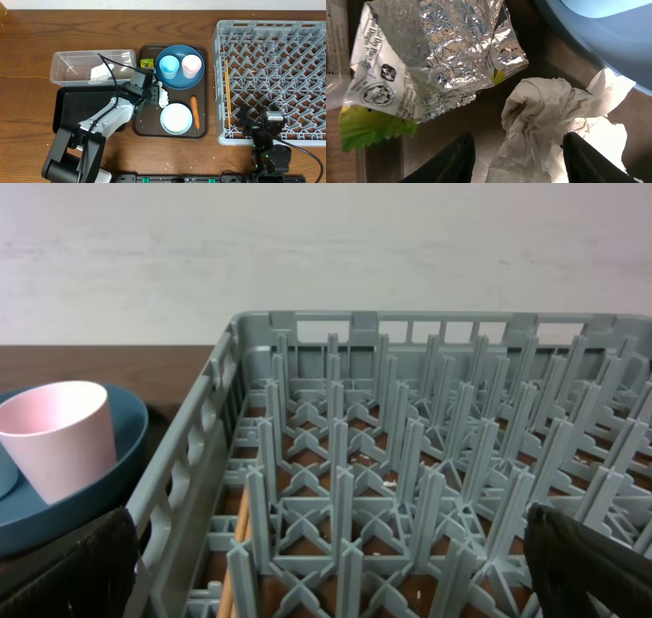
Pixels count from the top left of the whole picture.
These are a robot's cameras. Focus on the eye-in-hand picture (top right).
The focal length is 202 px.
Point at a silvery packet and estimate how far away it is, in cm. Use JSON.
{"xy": [448, 40], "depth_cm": 11.3}
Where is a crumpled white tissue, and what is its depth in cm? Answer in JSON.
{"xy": [551, 114], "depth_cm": 9.3}
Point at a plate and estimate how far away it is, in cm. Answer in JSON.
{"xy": [641, 53], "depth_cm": 13.8}
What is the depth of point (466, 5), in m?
0.113
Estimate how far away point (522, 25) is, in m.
0.130
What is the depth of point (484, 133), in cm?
12.0
